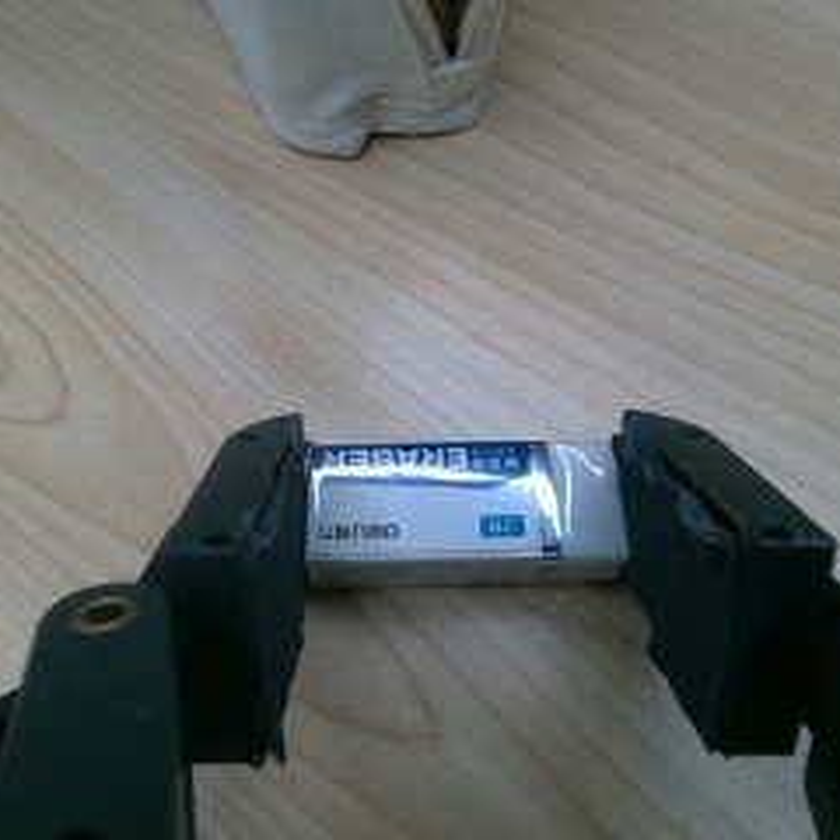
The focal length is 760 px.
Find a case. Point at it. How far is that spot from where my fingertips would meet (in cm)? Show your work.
Where the fingertips would meet: pixel (461, 464), depth: about 11.2 cm
Case: pixel (362, 57), depth: about 14.1 cm
Ahead = object depth - fingertip depth = 14.1 - 11.2 = 2.9 cm
Right of the fingertips: about -1.6 cm
Down from the fingertips: about -7.4 cm
Total distance = sqrt(ahead^2 + right^2 + down^2) = sqrt(2.9^2 + (-1.6)^2 + (-7.4)^2) = 8.1 cm
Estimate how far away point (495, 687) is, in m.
0.101
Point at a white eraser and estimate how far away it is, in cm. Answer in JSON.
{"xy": [432, 509], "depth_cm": 8.9}
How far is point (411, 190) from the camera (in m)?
0.150
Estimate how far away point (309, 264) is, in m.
0.140
